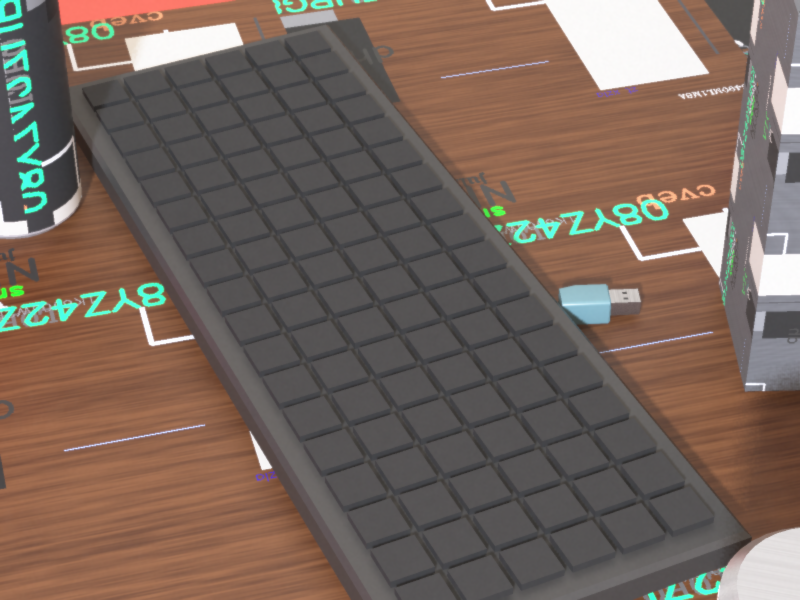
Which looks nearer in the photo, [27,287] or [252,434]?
[252,434]

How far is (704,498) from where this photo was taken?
27.53 inches

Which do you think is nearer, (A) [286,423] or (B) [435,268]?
(A) [286,423]

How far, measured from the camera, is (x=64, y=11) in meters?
2.541

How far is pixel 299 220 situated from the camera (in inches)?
32.13

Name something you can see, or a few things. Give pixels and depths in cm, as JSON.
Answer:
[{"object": "plug", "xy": [598, 303], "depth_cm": 78.5}]

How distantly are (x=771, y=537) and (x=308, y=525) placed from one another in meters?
0.224

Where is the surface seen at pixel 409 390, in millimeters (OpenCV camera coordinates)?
(3, 33, 738)

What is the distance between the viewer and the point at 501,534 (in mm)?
682

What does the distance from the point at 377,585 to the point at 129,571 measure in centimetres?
8.7

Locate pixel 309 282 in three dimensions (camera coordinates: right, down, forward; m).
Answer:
(-0.035, -0.007, 0.790)

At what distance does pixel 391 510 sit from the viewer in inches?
27.19

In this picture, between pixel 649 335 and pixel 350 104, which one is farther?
pixel 350 104

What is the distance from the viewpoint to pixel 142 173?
841 millimetres

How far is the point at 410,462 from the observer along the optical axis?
70.9 centimetres

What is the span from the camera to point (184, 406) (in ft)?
2.481

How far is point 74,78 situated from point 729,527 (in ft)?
1.289

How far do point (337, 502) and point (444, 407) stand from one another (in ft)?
0.191
